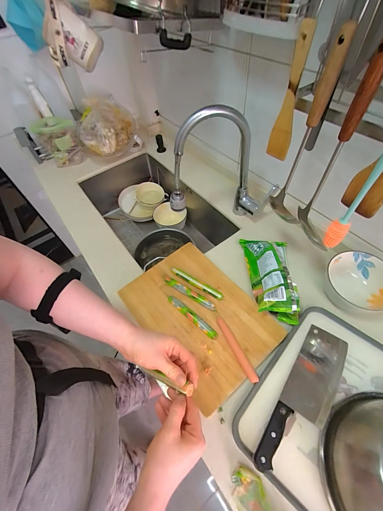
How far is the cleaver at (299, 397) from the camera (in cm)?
44.5
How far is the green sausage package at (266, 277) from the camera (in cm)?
58.2
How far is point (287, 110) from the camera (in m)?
0.399
